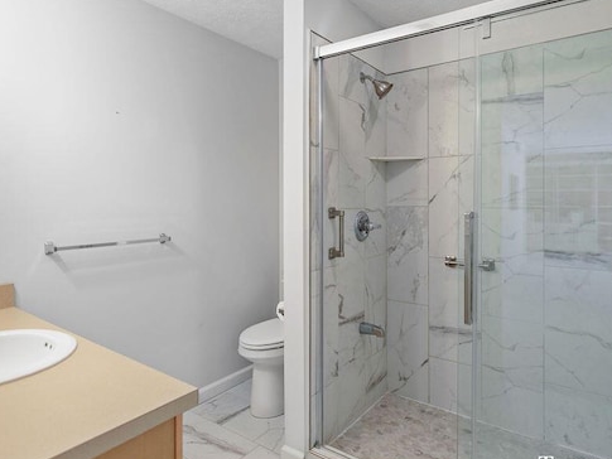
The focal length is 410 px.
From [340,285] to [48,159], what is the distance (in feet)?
5.03

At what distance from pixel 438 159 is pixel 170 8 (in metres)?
1.76

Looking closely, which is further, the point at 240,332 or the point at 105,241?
the point at 240,332

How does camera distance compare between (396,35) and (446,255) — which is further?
(446,255)

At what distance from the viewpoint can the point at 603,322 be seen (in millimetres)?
1554

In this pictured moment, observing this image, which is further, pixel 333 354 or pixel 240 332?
pixel 240 332

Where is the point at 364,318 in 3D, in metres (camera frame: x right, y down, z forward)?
(0.35, 0.53, 2.48)

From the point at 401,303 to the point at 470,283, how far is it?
973 mm

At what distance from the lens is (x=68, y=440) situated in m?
0.82

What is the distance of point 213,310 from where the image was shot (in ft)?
8.82

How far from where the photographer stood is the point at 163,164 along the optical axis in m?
2.35

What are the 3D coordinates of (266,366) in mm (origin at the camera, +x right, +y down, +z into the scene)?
(-228, 798, 2434)

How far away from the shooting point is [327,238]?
6.98ft

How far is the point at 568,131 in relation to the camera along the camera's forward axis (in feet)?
5.15

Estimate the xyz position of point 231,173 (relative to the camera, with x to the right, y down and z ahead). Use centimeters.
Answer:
(-50, -38, 276)

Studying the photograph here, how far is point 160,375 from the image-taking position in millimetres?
1090

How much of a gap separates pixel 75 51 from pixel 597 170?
2302mm

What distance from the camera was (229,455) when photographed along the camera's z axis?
6.84 feet

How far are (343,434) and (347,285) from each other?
0.80 m

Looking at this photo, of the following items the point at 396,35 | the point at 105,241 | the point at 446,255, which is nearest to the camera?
the point at 396,35

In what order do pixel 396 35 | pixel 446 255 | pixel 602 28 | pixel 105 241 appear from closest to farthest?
pixel 602 28
pixel 396 35
pixel 105 241
pixel 446 255

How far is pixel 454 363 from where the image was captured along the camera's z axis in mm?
2509

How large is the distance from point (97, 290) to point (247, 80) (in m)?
1.68
